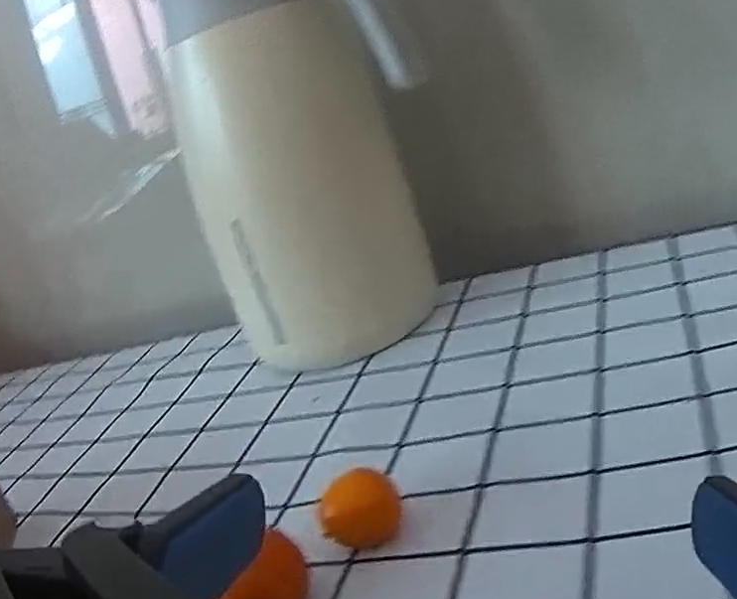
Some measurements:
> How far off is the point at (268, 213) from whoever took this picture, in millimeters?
423 millimeters
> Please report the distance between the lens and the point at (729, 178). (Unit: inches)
18.3 inches
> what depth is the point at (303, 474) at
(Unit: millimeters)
355 millimeters
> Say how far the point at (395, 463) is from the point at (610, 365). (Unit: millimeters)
114 millimeters
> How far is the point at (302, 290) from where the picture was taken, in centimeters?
43.4 centimeters
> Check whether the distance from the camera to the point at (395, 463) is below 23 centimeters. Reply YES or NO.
NO
